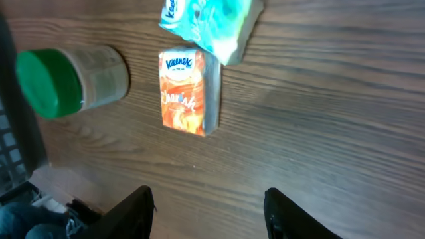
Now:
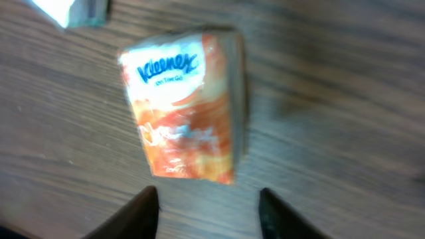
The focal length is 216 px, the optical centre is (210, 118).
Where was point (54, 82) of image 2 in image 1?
hidden
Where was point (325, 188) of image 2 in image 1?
out of view
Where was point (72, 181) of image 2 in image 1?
[191, 183]
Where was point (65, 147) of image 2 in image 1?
[192, 153]
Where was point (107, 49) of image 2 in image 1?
[240, 76]
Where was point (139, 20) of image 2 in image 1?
[266, 54]
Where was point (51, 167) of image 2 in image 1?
[176, 172]
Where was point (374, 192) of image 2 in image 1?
out of view
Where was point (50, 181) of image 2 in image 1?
[172, 185]
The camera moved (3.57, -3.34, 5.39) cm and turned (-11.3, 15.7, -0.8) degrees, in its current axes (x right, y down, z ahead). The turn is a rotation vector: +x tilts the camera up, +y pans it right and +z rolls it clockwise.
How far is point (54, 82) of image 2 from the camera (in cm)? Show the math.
Same point in image 1: hidden, so can't triangulate
Depth by eye ≈ 14.9 cm
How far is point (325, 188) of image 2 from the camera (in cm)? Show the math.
Same point in image 1: out of view, so can't triangulate
Depth by eye ≈ 12.6 cm
